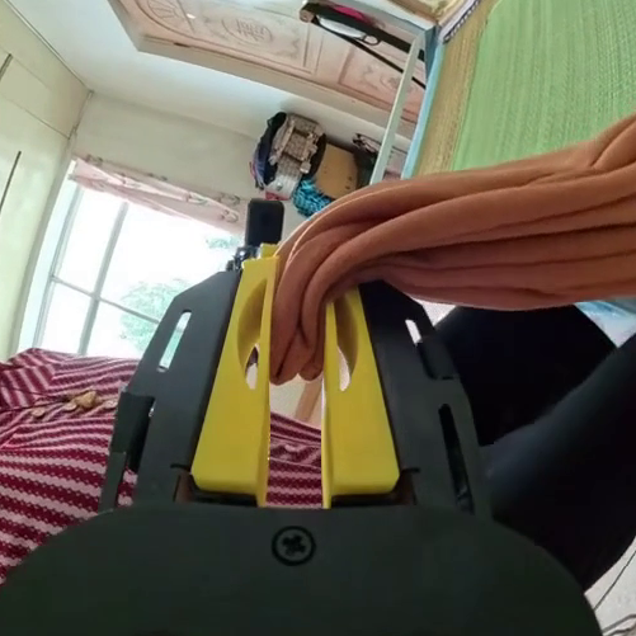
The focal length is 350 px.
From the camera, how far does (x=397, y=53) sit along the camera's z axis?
1.16 m

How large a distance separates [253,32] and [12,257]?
286.1cm

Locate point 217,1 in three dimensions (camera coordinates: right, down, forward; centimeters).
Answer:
(-45.1, -146.6, 118.8)

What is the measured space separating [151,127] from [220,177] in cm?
81.7

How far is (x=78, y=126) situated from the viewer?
2531 millimetres

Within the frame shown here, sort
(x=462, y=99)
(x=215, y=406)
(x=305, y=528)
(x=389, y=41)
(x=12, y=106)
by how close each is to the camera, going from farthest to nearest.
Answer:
1. (x=12, y=106)
2. (x=389, y=41)
3. (x=462, y=99)
4. (x=215, y=406)
5. (x=305, y=528)

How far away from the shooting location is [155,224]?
9.651 feet

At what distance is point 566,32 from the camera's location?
1.215 feet

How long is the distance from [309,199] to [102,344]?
8.195 feet

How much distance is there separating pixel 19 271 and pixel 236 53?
2832 mm

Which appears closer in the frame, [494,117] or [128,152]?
[494,117]

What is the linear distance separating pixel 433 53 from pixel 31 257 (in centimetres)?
369.5

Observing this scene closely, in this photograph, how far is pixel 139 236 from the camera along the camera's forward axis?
2.96m

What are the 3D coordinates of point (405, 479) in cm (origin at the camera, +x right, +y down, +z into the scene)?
(1.7, 3.2, 6.6)

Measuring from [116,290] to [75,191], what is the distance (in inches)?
42.22

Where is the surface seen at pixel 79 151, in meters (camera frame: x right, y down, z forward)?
(-2.231, -1.509, 2.589)

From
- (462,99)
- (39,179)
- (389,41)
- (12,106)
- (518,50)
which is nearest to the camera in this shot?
(518,50)

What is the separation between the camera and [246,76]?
5.957ft

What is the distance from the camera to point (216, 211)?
278.7 cm

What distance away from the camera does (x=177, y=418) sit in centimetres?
6.9

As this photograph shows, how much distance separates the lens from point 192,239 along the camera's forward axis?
3.00 metres

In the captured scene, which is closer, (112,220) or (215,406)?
(215,406)

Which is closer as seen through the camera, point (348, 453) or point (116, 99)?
point (348, 453)
